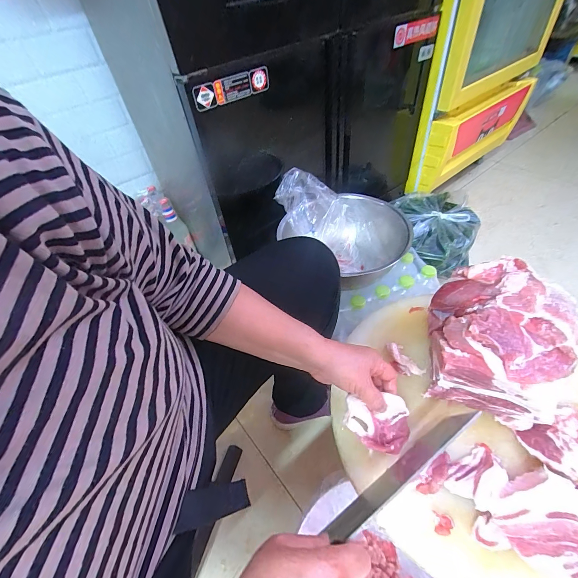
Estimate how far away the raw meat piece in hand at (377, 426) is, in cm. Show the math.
Endpoints: (343, 421), (408, 422)
Physical size ≈ 8.2 cm
Apparent size = √((408 − 343)² + (422 − 421)²) = 65 px
Focal length ≈ 300 px
Distance = focal length × physical size / apparent size = 300 × 8.2 / 65 = 37.8 cm
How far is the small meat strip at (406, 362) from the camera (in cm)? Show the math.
Endpoints: (388, 344), (420, 376)
Physical size ≈ 7.2 cm
Apparent size = √((420 − 388)² + (376 − 344)²) = 45 px
Distance = focal length × physical size / apparent size = 300 × 7.2 / 45 = 48.0 cm
